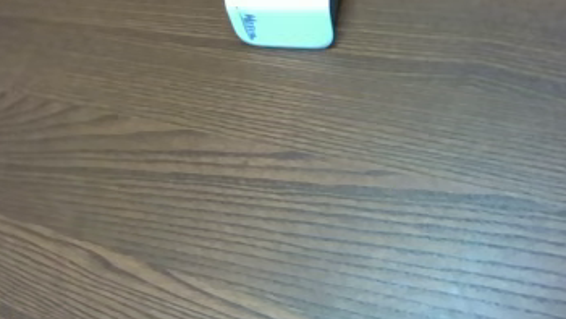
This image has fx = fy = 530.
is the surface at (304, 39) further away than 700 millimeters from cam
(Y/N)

N

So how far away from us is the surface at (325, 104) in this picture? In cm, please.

43.9 centimeters

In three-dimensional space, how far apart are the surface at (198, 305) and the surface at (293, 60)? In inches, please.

8.7 inches

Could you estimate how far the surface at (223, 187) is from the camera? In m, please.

0.435 meters

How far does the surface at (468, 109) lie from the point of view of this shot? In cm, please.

40.7 centimeters

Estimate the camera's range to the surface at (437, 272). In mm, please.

370 millimeters

